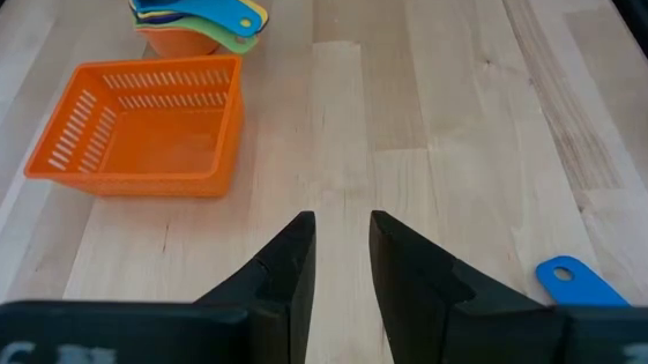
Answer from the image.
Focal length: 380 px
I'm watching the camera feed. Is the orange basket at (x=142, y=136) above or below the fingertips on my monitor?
above
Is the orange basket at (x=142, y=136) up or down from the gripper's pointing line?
down
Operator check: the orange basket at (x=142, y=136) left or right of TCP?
left
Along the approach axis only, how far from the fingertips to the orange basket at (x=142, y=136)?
~236 mm
